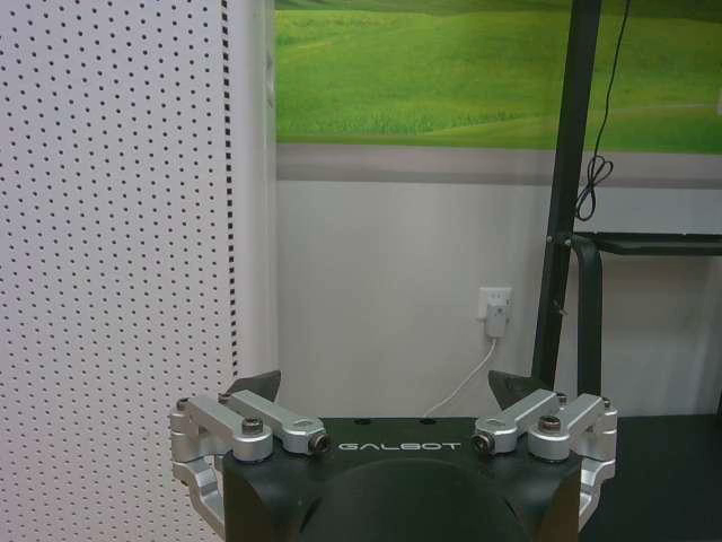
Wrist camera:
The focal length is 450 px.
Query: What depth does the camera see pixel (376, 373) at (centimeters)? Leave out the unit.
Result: 114.9
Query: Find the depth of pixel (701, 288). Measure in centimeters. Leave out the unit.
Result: 115.1
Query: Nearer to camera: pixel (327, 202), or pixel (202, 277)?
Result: pixel (202, 277)
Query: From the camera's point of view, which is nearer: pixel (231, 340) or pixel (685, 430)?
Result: pixel (231, 340)
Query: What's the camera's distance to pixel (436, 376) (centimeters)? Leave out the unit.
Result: 116.0
